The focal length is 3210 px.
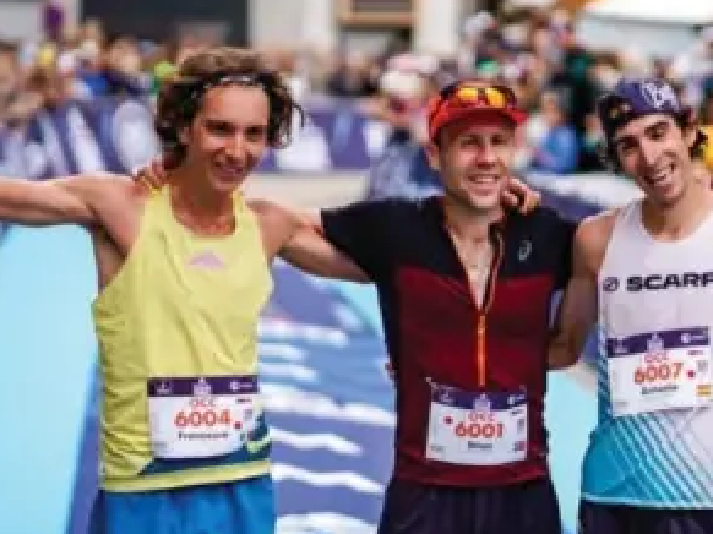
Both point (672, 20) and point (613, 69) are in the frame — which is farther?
point (613, 69)

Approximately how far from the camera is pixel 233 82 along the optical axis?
797 centimetres

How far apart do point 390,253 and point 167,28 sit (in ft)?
143

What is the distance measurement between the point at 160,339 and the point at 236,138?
526 mm

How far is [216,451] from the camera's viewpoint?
25.8 feet

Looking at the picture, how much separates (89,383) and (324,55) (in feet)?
105

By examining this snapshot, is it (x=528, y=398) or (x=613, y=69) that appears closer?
(x=528, y=398)

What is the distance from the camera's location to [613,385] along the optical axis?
7.99 metres

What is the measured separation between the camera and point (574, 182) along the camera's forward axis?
24025 millimetres

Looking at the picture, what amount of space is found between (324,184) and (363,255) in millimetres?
33001

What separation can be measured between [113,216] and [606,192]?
14937 mm

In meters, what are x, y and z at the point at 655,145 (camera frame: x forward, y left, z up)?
(7.90, -0.74, 0.30)

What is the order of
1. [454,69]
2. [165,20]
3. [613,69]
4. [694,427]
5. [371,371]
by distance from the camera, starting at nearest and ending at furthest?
[694,427], [371,371], [613,69], [454,69], [165,20]

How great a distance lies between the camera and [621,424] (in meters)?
7.98

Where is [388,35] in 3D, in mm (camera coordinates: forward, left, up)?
(52400, -519, 3779)

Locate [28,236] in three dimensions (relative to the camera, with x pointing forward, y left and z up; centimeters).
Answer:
(3240, 329, 31)

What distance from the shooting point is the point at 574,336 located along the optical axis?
8215 mm

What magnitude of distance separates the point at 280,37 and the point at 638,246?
43.8 meters

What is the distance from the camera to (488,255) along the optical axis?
26.4 feet

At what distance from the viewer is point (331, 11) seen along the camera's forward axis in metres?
51.8

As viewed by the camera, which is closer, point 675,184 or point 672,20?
point 675,184

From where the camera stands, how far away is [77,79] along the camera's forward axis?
4038 centimetres

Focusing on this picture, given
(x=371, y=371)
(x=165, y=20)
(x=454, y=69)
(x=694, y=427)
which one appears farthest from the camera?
(x=165, y=20)
